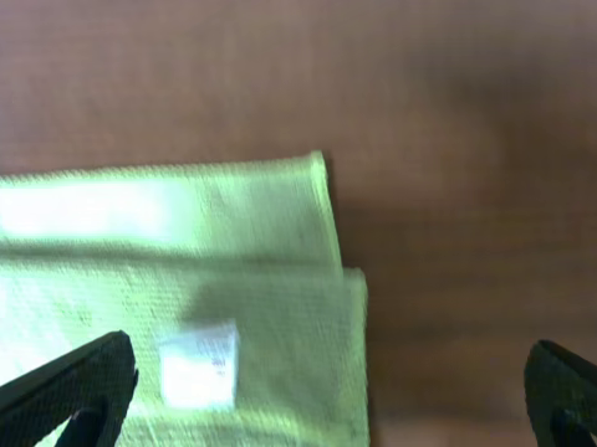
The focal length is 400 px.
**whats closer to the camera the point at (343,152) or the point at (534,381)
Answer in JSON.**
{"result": "point at (534,381)"}

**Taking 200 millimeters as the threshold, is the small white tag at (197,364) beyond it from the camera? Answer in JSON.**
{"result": false}

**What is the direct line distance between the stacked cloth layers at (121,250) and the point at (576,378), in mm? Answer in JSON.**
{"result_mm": 144}

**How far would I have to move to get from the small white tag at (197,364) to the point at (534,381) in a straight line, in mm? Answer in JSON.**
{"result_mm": 101}

